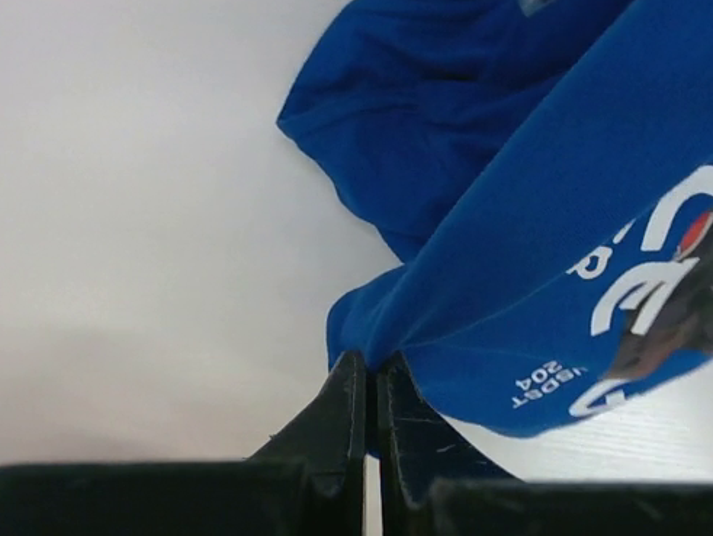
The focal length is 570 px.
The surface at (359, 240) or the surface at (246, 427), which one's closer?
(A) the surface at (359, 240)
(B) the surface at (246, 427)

(A)

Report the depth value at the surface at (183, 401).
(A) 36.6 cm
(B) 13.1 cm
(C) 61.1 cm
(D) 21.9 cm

(A)

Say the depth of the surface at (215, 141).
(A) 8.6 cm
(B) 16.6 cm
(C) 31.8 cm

(C)

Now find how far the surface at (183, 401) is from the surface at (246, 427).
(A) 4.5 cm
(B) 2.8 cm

(A)

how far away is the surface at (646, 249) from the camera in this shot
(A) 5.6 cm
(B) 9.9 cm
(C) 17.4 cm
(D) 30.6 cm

(C)

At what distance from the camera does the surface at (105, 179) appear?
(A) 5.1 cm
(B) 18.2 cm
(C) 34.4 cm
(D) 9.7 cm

(C)

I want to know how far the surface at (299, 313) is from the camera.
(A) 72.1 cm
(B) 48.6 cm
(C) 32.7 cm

(C)

